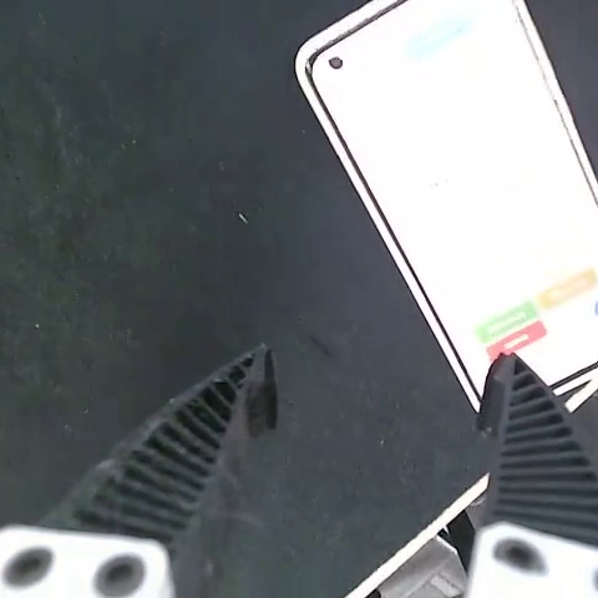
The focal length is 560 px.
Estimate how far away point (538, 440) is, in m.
0.099
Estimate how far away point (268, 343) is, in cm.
22.7
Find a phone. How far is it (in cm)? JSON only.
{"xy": [467, 187], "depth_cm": 20.7}
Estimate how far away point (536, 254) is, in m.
0.215
